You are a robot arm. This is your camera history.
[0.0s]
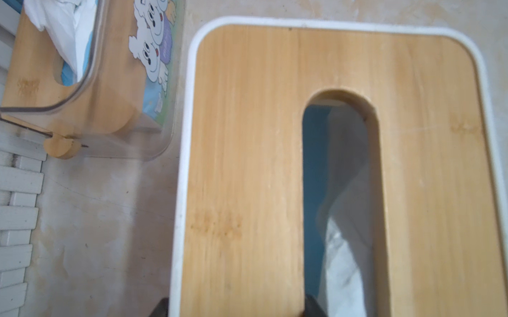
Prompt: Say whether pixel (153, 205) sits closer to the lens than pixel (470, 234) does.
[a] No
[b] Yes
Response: [a]

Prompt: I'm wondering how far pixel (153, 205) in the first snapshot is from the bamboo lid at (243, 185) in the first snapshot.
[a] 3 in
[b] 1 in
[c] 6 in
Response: [c]

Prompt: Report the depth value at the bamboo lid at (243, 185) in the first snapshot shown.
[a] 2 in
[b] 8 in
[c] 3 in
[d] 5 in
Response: [c]

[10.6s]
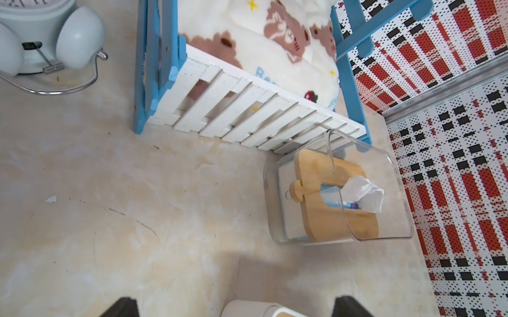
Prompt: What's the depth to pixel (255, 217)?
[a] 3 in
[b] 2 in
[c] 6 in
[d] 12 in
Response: [d]

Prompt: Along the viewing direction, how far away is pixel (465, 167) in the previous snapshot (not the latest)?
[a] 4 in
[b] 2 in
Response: [a]

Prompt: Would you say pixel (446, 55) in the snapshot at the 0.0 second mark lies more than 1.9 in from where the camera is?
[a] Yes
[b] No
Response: [a]

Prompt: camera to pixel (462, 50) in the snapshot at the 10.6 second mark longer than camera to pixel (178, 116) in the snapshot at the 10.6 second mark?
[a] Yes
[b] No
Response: [a]

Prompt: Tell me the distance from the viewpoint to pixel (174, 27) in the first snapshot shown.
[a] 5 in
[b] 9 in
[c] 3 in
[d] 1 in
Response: [b]

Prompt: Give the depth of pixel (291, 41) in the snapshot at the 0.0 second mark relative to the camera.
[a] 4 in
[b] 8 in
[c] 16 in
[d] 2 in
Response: [a]

